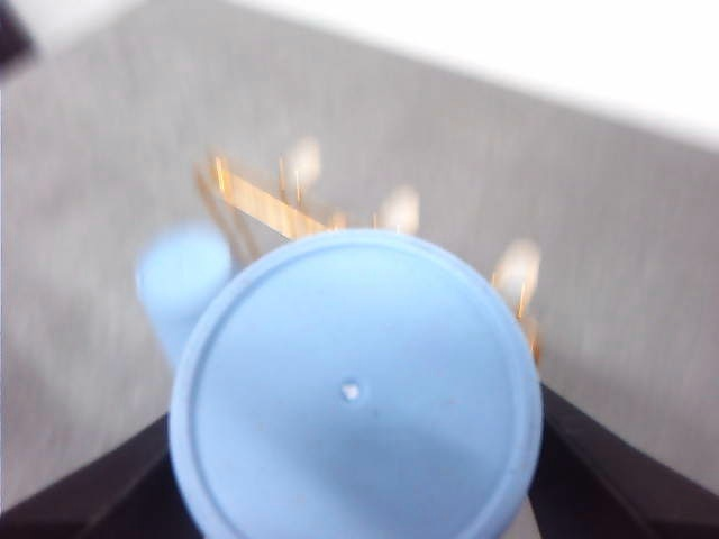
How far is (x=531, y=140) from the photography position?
54.4 cm

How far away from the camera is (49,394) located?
423 mm

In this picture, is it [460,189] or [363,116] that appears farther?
[363,116]

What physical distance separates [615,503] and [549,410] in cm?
2.3

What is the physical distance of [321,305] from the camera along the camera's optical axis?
3.55 inches

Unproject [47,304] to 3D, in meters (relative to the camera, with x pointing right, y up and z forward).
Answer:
(-0.302, -0.035, 0.479)

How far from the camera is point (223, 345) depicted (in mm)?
87

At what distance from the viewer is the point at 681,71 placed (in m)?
0.494

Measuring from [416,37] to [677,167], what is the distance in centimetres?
35.1

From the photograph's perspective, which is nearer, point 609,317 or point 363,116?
point 609,317

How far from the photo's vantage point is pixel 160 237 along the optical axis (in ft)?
1.697

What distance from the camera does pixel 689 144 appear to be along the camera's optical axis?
51.7cm

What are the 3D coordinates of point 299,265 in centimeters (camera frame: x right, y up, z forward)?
(-1.3, 0.0, 9.3)

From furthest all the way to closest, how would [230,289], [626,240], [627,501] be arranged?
[626,240], [230,289], [627,501]

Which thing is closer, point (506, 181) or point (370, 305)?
point (370, 305)

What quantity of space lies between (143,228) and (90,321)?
11.1cm

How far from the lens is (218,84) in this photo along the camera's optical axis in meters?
0.662

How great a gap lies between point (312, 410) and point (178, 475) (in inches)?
0.87

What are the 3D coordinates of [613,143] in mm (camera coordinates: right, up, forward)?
(253, 129, 529)

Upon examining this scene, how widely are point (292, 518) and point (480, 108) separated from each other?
569 millimetres

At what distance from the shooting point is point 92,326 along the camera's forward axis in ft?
1.508

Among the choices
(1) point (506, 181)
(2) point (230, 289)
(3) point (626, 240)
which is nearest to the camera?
(2) point (230, 289)
